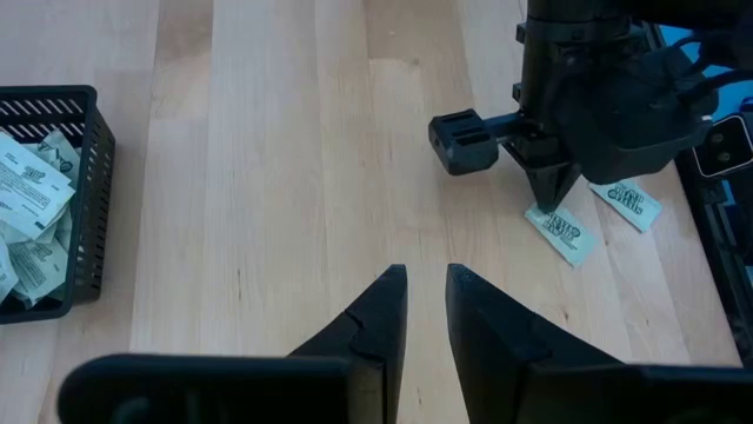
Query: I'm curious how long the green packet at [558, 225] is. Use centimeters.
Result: 4.8
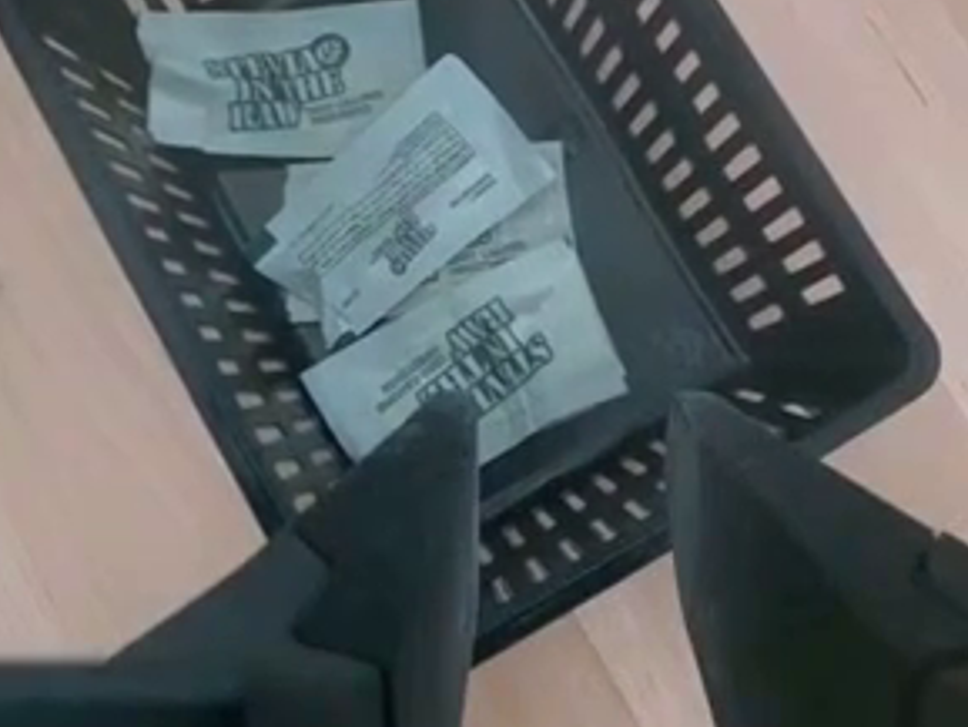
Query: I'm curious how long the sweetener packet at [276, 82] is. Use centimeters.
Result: 5.7
